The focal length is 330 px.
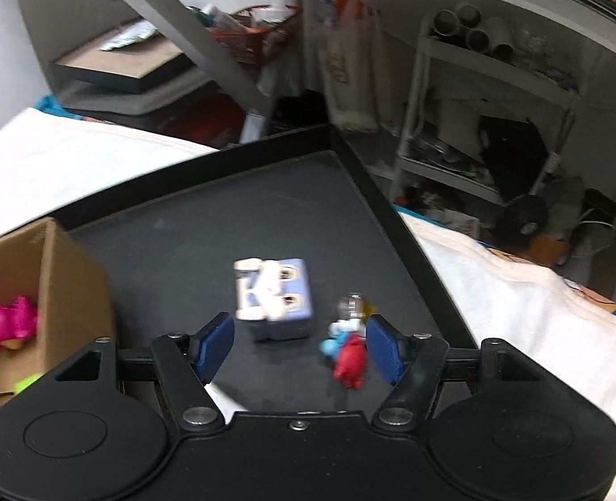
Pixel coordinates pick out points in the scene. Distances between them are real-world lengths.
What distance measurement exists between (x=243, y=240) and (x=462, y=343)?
18.7 cm

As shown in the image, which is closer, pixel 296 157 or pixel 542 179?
pixel 296 157

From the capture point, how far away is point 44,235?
0.170 meters

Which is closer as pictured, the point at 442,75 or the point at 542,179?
the point at 542,179

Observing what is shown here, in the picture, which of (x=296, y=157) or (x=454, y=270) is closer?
(x=454, y=270)

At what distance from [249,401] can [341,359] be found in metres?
0.067

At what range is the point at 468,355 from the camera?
0.274 feet

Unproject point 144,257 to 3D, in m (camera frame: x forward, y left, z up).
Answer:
(0.264, 0.142, -0.007)

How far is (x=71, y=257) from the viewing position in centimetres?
17.7

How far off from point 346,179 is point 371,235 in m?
0.068

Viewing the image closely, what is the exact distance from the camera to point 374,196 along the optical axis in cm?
27.6

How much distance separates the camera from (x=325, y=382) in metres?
0.207

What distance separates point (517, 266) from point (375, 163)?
59.5 centimetres

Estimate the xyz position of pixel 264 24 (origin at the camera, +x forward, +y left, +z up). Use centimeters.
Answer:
(58.3, 9.0, 47.7)

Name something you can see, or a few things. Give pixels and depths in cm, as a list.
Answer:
- small blue-and-white toy box (274, 298): 20.1 cm
- cardboard box (22, 267): 17.8 cm
- black tray (200, 222): 28.5 cm

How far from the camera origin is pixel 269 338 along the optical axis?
218 millimetres

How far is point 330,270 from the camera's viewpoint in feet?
0.839

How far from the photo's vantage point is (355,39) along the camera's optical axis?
47.9cm
